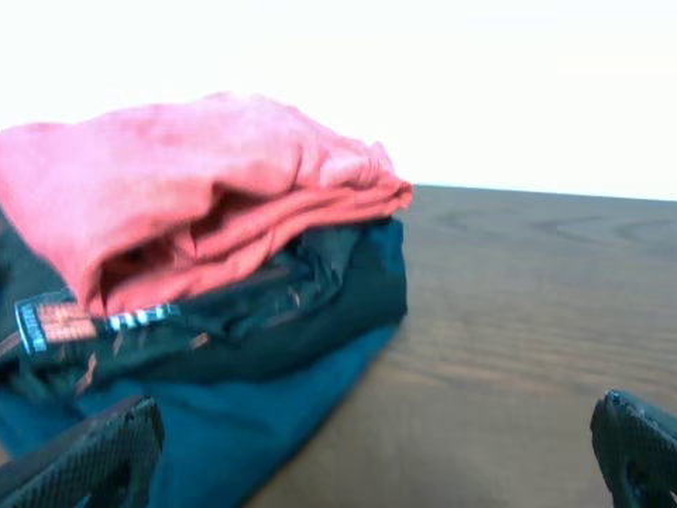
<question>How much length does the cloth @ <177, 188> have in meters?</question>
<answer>0.212</answer>
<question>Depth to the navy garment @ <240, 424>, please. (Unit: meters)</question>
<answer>0.232</answer>
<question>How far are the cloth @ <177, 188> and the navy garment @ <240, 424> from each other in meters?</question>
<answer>0.121</answer>
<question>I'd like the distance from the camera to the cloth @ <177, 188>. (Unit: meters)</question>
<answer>0.217</answer>
